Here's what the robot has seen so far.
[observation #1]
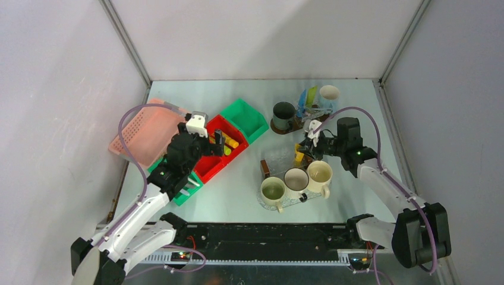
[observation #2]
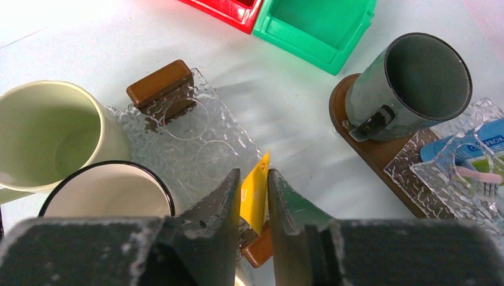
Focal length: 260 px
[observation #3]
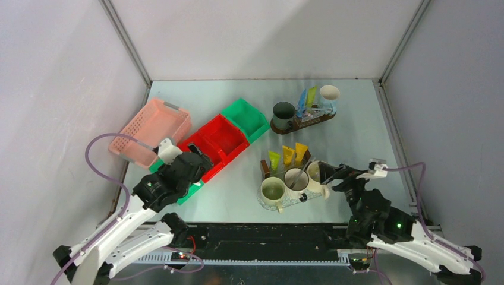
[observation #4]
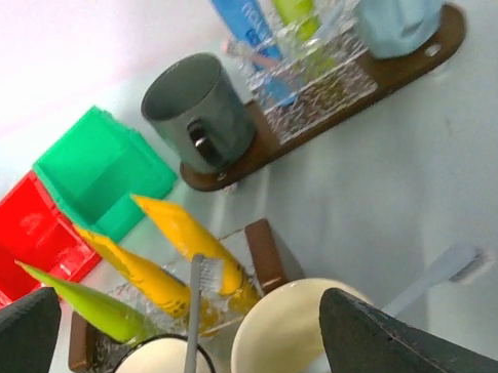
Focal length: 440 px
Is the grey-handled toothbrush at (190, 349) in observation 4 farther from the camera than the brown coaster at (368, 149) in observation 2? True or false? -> False.
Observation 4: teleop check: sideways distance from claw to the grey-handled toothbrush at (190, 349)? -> Right: 1mm.
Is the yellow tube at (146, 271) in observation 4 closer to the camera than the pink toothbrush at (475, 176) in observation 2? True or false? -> False.
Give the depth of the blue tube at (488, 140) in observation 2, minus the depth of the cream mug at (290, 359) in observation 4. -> -69mm.
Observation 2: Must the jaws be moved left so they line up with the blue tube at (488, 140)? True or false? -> False.
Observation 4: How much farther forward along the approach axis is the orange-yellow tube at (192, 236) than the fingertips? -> 99mm.
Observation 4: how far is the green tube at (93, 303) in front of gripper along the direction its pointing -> 93mm.
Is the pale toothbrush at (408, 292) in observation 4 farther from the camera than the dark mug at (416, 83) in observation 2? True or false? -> False.
